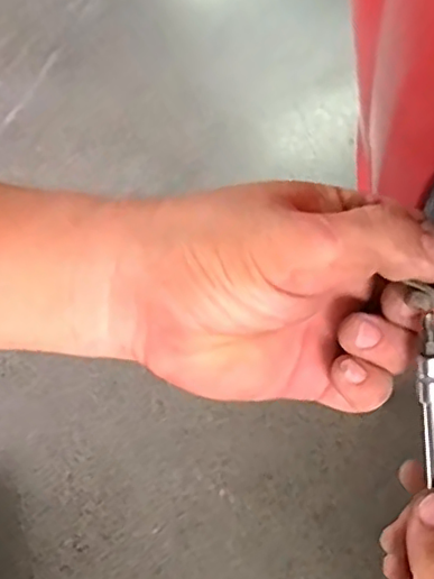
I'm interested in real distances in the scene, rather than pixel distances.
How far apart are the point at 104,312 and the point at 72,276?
1.7 centimetres

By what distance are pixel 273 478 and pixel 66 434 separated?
0.23 metres

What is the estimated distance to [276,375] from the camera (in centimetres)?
27.5

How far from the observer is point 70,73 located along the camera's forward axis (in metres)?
1.02

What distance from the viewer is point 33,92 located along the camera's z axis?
1.01 m

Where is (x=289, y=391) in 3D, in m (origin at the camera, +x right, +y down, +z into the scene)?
(0.031, 0.044, 0.280)

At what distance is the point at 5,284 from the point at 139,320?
5.0 centimetres

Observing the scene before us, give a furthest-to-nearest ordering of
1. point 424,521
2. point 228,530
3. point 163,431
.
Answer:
point 163,431, point 228,530, point 424,521

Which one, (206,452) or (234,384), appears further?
(206,452)

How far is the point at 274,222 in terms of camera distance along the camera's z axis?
23.8 centimetres

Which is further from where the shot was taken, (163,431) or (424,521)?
(163,431)

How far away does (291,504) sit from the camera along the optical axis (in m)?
0.64

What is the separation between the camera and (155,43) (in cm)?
99.2

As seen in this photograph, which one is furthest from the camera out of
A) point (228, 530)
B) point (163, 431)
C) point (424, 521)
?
point (163, 431)

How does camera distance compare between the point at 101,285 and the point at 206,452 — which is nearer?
the point at 101,285

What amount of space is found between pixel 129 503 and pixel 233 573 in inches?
5.06

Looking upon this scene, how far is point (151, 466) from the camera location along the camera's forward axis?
68.7 cm

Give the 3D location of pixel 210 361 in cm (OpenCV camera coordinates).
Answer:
(-0.2, 2.9, 26.3)

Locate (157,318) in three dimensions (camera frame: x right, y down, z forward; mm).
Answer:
(-21, 12, 256)

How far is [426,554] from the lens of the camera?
9.65 inches

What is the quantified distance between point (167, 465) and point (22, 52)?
65.7cm

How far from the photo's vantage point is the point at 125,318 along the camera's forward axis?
0.865ft

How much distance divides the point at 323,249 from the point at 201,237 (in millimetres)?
43
